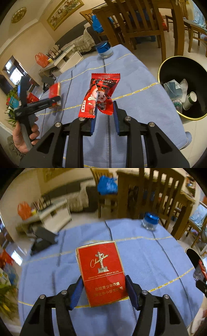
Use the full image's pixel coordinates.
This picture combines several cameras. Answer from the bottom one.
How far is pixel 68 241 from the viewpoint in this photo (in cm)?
24.9

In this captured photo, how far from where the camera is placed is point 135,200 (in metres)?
0.662

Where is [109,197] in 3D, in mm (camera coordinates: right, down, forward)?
(74, -813, 846)

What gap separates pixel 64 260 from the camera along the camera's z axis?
0.649ft

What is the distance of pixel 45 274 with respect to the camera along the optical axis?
0.573 feet

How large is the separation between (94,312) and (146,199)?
83.0cm

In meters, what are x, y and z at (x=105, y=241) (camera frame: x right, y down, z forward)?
(0.004, -0.047, 0.229)

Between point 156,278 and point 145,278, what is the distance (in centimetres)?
3.0

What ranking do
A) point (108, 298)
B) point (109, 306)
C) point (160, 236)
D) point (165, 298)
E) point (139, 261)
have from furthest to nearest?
point (160, 236), point (139, 261), point (109, 306), point (108, 298), point (165, 298)

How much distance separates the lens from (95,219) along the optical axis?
123.8 cm

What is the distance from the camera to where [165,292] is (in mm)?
129

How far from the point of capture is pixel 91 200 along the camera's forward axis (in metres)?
1.193

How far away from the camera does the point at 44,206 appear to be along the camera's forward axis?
805 millimetres

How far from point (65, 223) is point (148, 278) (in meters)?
1.444

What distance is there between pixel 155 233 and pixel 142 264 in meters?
0.173

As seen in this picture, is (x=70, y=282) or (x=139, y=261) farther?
(x=139, y=261)

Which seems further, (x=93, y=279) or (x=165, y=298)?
(x=93, y=279)
